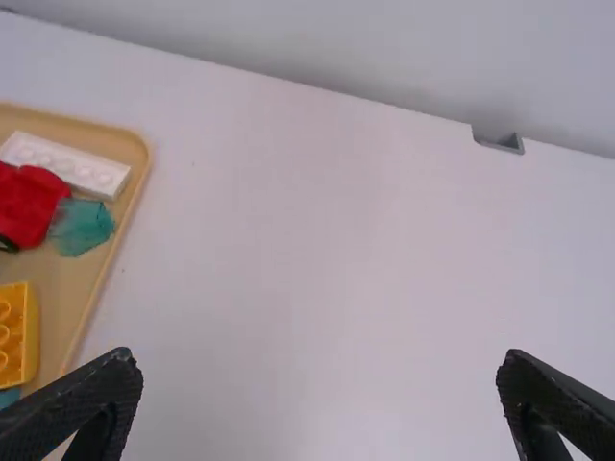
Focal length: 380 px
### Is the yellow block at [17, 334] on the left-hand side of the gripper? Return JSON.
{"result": true}

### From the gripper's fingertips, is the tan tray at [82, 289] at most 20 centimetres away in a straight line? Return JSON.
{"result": false}

